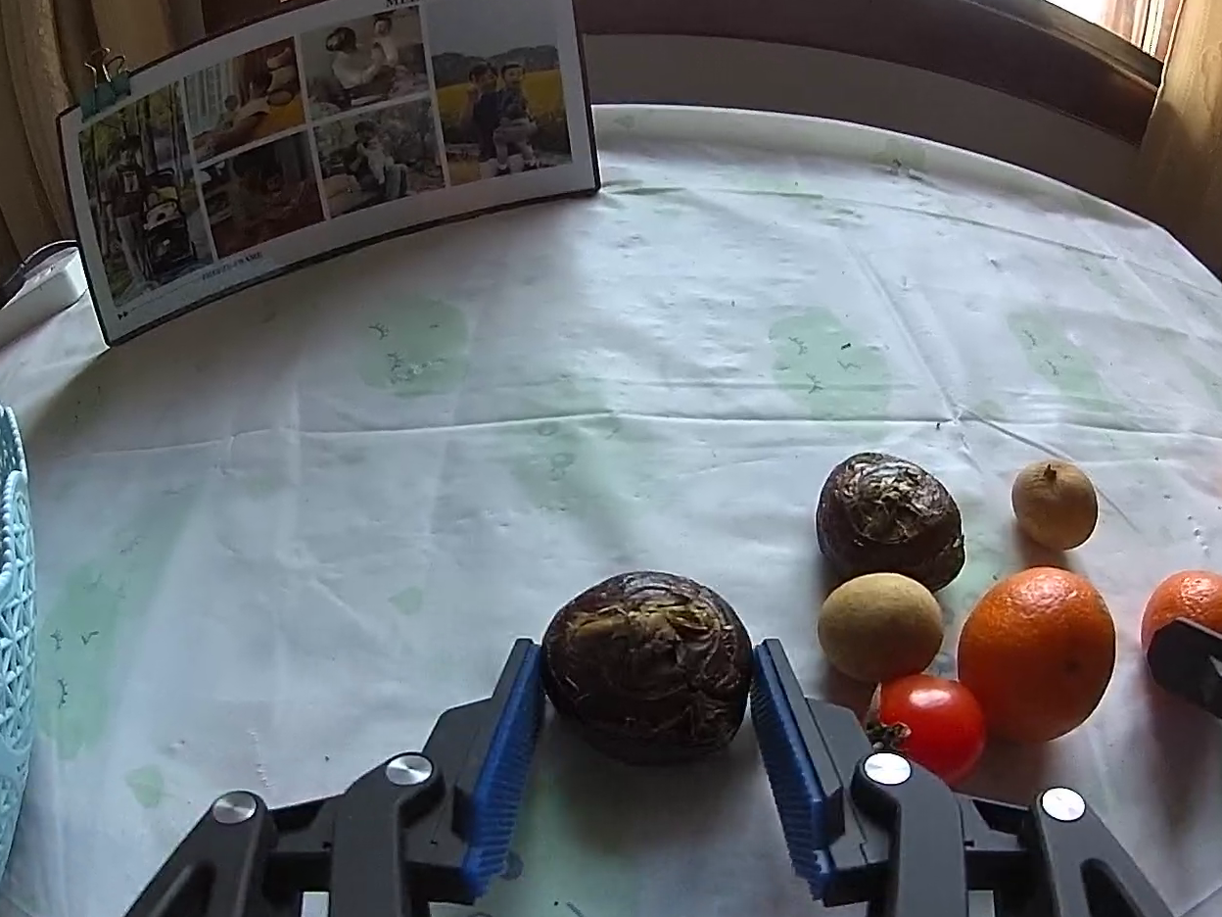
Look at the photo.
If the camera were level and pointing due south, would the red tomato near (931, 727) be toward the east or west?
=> west
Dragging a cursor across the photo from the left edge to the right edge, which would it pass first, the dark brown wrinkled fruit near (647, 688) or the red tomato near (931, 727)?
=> the dark brown wrinkled fruit
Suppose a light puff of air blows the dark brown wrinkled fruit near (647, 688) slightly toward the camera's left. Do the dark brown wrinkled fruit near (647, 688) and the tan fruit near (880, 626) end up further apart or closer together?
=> further apart
